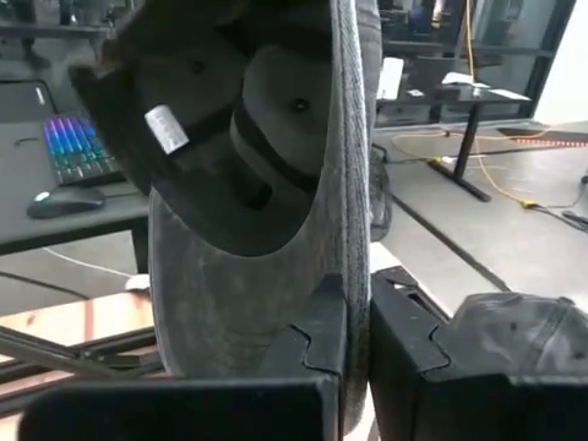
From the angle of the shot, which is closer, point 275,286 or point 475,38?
point 275,286

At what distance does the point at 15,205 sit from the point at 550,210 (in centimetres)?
331.9

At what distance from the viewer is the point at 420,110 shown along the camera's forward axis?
4.472 m

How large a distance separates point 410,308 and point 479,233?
2.800 meters

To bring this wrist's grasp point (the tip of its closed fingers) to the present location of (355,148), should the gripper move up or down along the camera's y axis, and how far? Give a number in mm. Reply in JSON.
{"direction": "up", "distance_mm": 35}

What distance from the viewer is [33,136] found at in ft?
3.611

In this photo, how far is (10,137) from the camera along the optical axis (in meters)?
1.094

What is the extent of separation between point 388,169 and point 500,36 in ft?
8.286

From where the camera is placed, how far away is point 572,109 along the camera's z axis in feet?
15.386

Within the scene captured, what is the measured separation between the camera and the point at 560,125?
4.760m

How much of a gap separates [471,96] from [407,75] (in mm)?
489

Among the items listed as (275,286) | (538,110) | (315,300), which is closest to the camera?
(315,300)

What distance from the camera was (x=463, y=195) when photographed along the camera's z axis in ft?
10.080

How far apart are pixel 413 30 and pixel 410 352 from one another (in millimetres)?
4413

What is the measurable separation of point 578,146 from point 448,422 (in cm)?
538.9

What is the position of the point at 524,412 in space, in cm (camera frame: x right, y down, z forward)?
(2.1, 1.7, 3.4)

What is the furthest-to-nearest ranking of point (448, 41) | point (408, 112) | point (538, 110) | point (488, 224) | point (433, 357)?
1. point (538, 110)
2. point (408, 112)
3. point (448, 41)
4. point (488, 224)
5. point (433, 357)

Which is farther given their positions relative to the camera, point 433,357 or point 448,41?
point 448,41

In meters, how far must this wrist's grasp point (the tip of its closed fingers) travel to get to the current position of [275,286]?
0.048

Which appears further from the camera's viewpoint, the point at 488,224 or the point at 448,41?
the point at 448,41

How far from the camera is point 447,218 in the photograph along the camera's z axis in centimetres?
273.3

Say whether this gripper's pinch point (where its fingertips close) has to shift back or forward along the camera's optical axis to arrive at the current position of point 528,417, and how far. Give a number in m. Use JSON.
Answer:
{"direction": "back", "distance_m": 0.074}

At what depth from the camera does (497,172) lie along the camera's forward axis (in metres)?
3.534

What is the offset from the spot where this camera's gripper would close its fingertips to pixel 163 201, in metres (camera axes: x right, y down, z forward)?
(-0.072, -0.027, 0.061)

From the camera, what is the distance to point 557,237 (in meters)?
2.610

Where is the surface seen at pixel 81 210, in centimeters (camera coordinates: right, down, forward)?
(-40.5, -2.0, 77.8)

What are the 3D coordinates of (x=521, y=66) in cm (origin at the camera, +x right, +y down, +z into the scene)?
(281.3, -190.5, 470.7)
